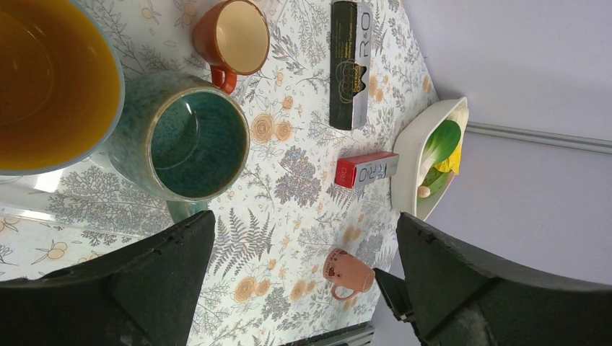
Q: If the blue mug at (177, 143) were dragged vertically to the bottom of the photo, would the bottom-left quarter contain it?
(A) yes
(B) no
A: A
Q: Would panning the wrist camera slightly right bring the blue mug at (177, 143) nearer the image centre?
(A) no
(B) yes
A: A
